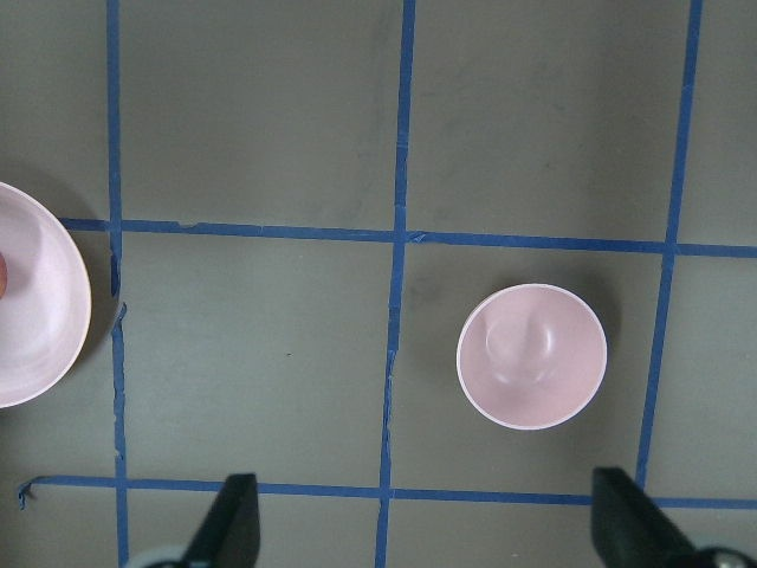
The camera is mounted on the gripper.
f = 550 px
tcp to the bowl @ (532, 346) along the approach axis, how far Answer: ~33.5 centimeters
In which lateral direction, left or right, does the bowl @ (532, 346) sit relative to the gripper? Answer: right
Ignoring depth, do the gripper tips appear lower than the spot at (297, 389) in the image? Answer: yes
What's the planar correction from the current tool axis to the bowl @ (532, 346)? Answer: 12.2 centimeters right; 3.1 centimeters down
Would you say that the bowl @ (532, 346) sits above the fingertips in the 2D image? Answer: yes
